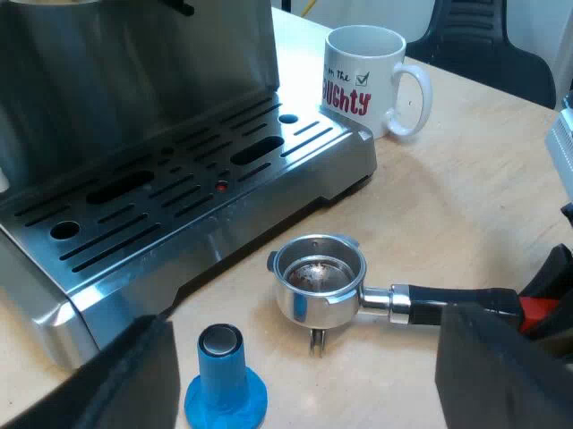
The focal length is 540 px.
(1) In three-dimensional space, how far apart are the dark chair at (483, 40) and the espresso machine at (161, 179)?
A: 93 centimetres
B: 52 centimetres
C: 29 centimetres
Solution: A
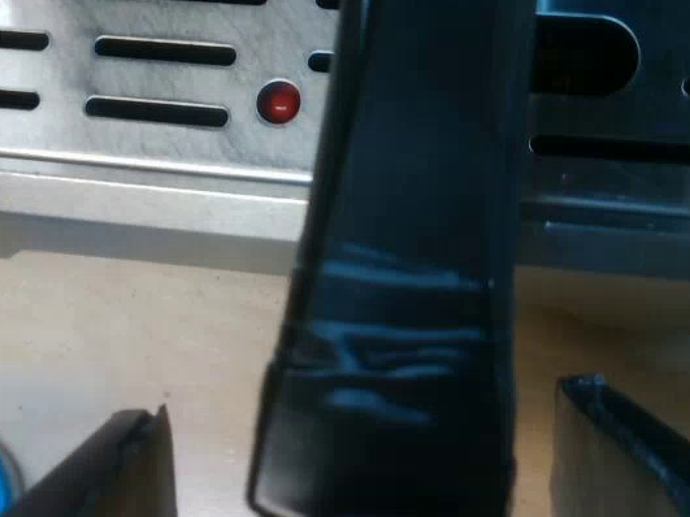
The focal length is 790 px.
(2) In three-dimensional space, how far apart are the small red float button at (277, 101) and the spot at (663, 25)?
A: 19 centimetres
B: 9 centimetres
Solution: B
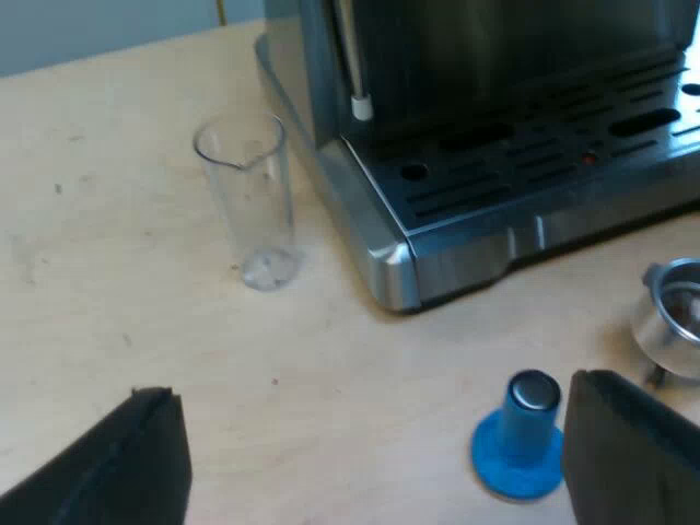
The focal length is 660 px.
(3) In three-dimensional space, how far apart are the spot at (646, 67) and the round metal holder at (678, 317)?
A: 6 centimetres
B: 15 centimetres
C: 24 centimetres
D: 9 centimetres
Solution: C
